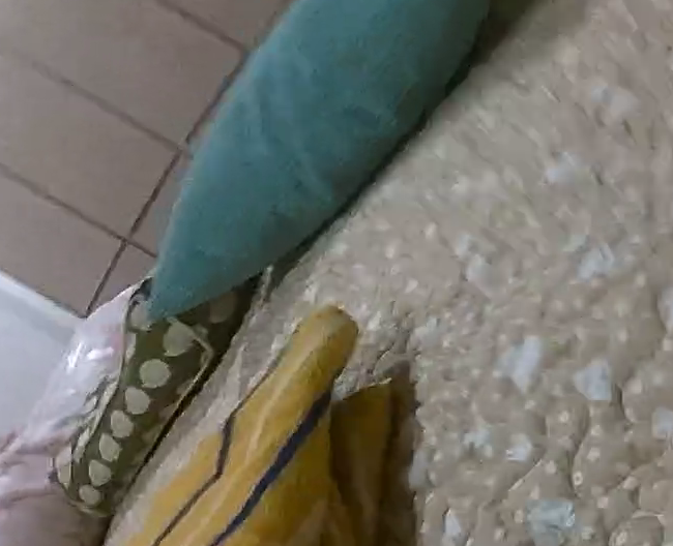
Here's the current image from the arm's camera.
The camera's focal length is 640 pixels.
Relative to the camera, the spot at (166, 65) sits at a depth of two hundred thirty centimetres.
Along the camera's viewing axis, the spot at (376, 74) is forty-six centimetres out.
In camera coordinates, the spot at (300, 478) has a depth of seventeen centimetres.
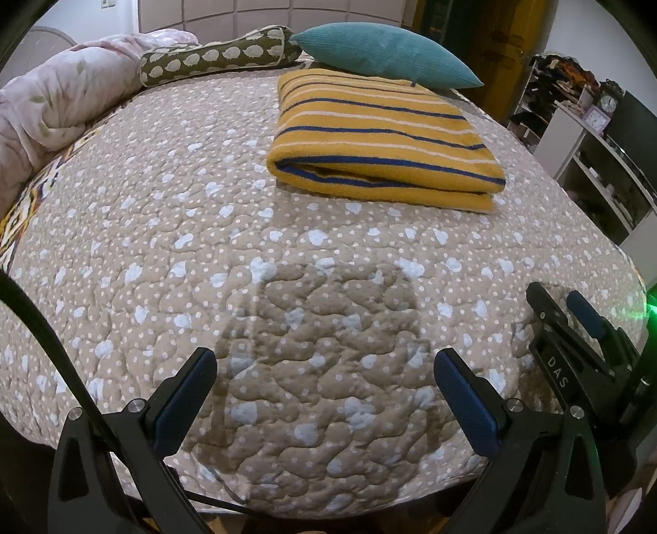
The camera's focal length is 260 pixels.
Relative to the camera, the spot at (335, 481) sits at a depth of nine centimetres.
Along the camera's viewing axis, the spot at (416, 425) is eleven centimetres out.
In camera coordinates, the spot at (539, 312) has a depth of fourteen centimetres.
